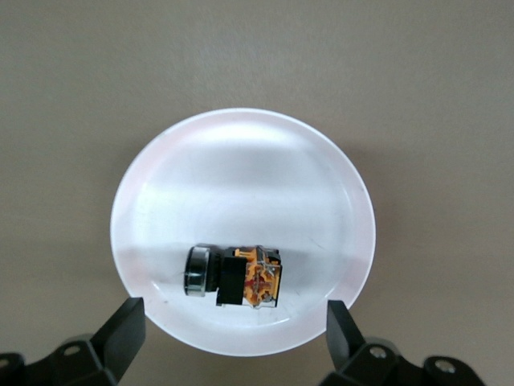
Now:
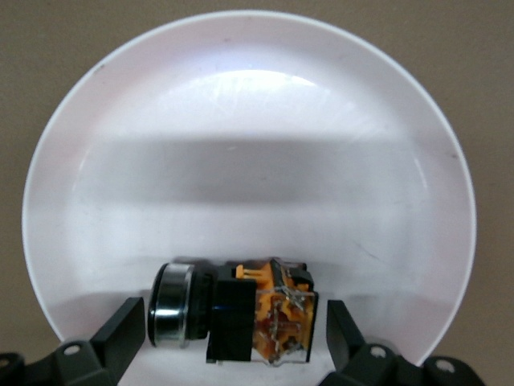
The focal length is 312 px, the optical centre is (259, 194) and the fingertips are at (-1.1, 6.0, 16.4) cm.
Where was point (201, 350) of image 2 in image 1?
[213, 298]
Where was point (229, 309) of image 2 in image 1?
[231, 273]
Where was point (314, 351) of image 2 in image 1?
[279, 301]
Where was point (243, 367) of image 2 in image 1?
[238, 309]
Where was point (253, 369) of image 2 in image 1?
[243, 310]
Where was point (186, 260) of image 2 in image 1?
[205, 245]
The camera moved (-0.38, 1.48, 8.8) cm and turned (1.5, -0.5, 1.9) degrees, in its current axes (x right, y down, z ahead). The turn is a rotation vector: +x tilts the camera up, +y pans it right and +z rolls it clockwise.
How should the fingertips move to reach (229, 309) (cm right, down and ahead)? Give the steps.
Match in image 1: (231, 273)
Lens distortion: small
With the camera's turn undone = (231, 273) rotated by (-1.5, 0.5, -1.9) degrees = (236, 283)
Shift in y = 283 - 309 = -26 px
Pixels from centre = 283 - 194 = 89 px
Depth = (focal length * move down - pixels from centre * move ahead) / shift = (312 * 1.48 - 89 * 8.8) / (-26) = (461.76 - 783.2) / (-26) = -321.44 / (-26) = 12.4 cm
Right of the camera = (x - centre x) * depth / focal length = (229 - 259) * 12.4 / 312 = -1.2 cm
Down from the camera = (y - centre y) * depth / focal length = (309 - 194) * 12.4 / 312 = 4.6 cm
Offset = (right, down, depth) - fingertips = (-1.2, 4.6, 12.4) - (-1.1, 6.0, 16.4) = (-0.1, -1.4, -4.0) cm
Is that point where the fingertips would close? no
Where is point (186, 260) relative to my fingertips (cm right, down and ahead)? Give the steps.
Match in image 1: (205, 245)
Lens distortion: small
With the camera's turn undone = (205, 245) rotated by (-1.5, 0.5, -1.9) degrees = (209, 255)
Shift in x = 209 - 186 = 23 px
Pixels from centre = 209 - 259 = -50 px
Depth = (focal length * move right - pixels from centre * move ahead) / shift = (312 * (-0.38) - (-50) * 8.8) / 23 = (-118.56 - (-440)) / 23 = 321.44 / 23 = 14.0 cm
Right of the camera = (x - centre x) * depth / focal length = (186 - 259) * 14.0 / 312 = -3.3 cm
Down from the camera = (y - centre y) * depth / focal length = (260 - 194) * 14.0 / 312 = 3.0 cm
Offset = (right, down, depth) - fingertips = (-3.3, 3.0, 14.0) - (-1.1, 6.0, 16.4) = (-2.2, -3.0, -2.4) cm
Is that point where the fingertips would close? no
